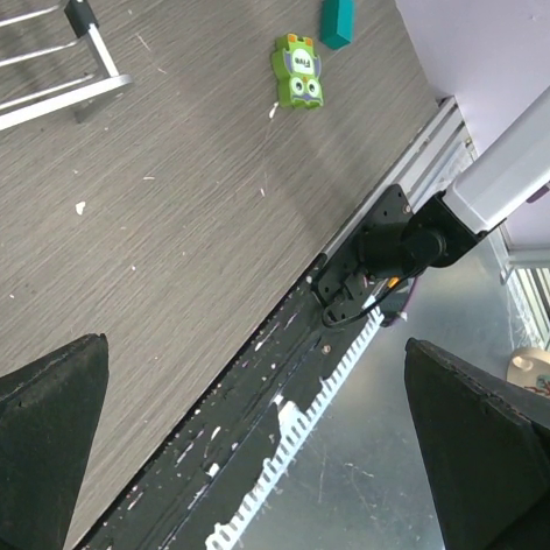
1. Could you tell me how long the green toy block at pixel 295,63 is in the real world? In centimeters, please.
7.2
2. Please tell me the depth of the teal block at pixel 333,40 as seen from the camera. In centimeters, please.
55.9
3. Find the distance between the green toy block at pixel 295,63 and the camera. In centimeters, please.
51.0
